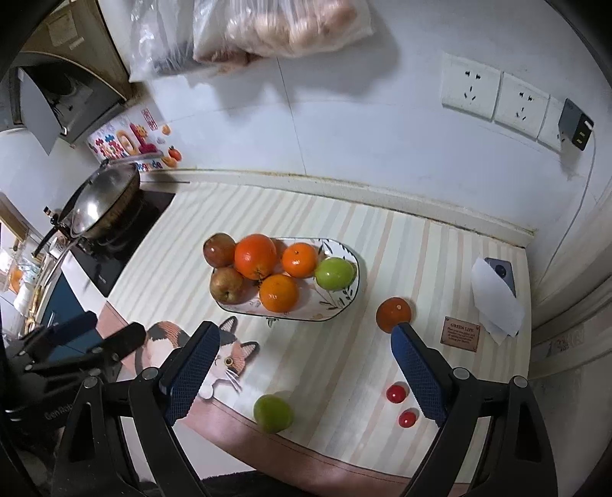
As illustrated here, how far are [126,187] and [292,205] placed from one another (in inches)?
18.83

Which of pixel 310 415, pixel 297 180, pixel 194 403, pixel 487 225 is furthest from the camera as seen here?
pixel 297 180

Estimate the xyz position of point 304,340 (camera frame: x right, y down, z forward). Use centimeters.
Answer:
(0.0, 13.0, 36.6)

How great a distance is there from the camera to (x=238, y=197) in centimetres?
58.7

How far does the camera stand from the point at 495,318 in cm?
29.4

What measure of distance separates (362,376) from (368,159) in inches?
15.02

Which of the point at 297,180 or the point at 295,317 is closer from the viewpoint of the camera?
the point at 295,317

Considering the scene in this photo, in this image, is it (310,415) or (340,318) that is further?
(340,318)

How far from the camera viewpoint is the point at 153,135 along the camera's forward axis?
55.5cm

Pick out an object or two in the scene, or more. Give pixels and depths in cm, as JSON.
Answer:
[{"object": "white tissue", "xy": [495, 298], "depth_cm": 30.3}, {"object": "oval patterned plate", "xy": [337, 310], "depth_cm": 36.0}, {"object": "small brown card", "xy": [461, 337], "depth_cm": 31.5}, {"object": "green apple", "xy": [335, 272], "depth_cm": 36.6}, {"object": "dark orange tangerine", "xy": [394, 314], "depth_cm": 31.3}]

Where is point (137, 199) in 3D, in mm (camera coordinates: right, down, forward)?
(-516, -188, 582)

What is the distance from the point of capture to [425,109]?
274 mm

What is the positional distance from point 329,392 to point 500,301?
323mm

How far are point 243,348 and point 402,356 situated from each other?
33.6 cm

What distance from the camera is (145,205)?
68.0 cm

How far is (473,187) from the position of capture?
0.346m

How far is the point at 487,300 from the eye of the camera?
0.312m

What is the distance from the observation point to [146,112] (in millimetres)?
470
